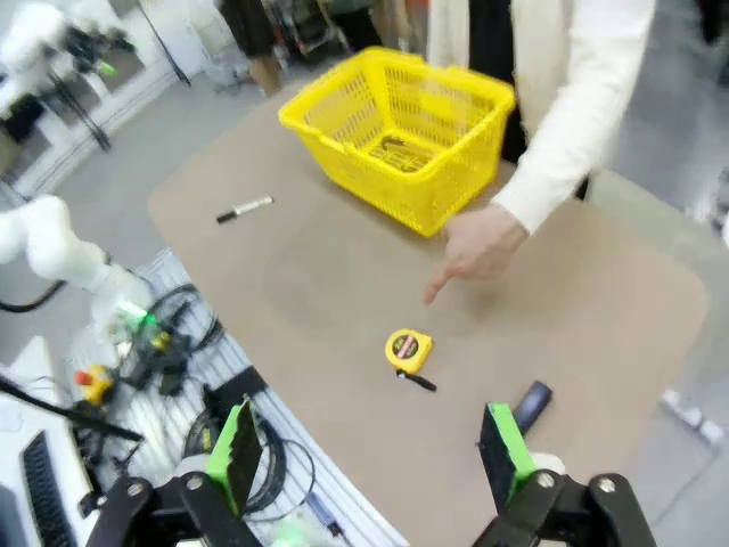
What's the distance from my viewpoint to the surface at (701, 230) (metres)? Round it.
1.45 meters
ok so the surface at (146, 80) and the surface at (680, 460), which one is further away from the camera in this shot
The surface at (146, 80)
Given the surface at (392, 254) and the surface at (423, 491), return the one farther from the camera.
The surface at (392, 254)
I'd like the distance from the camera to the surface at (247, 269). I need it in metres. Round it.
0.77 meters
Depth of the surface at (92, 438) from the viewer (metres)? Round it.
0.80 meters
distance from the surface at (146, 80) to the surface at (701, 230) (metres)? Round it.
4.78 meters
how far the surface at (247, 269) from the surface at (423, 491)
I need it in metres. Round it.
0.51 meters
